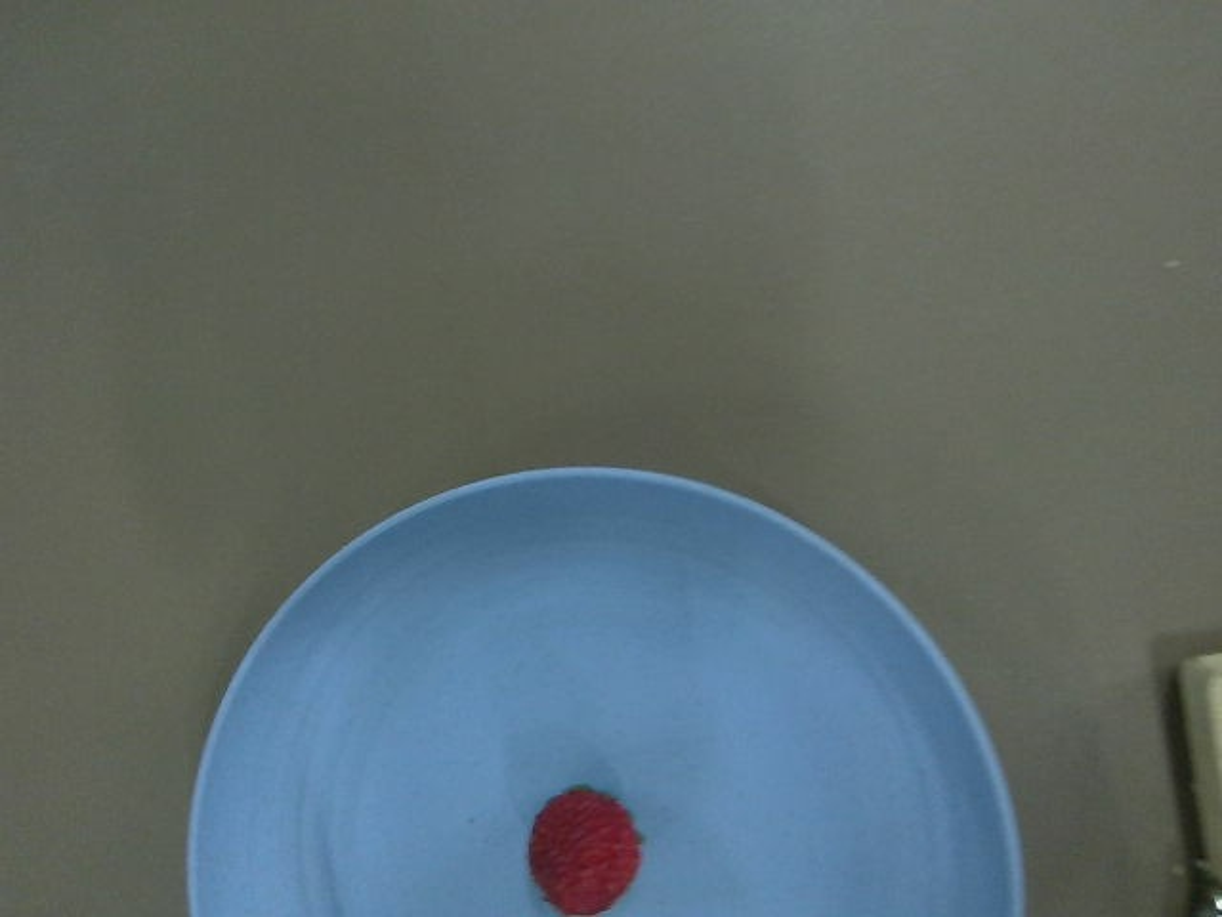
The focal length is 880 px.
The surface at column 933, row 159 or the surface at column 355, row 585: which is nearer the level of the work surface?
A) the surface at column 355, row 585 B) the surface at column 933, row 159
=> B
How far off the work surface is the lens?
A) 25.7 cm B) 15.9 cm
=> A
